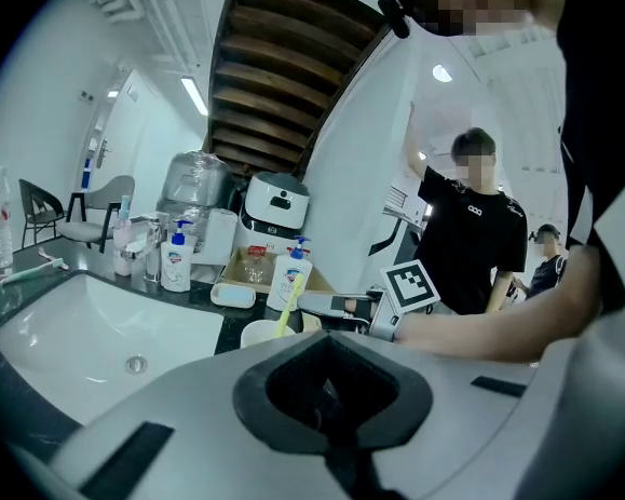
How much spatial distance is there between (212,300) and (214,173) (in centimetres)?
126.8

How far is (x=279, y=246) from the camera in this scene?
1.32 metres

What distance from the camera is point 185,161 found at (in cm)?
102.2

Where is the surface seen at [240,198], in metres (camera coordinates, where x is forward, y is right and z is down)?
(1.921, -0.914, -0.648)

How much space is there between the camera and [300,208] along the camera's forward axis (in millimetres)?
1374

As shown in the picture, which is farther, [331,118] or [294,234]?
[331,118]

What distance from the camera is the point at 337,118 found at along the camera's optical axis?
5.099 ft

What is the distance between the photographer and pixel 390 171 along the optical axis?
72.9cm

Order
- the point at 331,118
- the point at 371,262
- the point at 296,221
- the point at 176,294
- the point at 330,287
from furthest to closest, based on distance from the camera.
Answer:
1. the point at 331,118
2. the point at 296,221
3. the point at 371,262
4. the point at 330,287
5. the point at 176,294

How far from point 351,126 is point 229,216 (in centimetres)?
119.2

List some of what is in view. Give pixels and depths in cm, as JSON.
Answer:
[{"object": "cup", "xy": [261, 334], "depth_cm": 21.9}]

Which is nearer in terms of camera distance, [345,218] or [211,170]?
[345,218]

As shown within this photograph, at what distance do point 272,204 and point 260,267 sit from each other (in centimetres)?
51.7

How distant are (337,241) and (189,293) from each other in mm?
798

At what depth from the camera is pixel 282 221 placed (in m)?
1.31

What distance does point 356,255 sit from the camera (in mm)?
814

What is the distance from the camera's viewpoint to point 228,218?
3.118 feet

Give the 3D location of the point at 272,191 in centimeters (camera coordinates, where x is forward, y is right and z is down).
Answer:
(121.7, -31.5, -45.4)
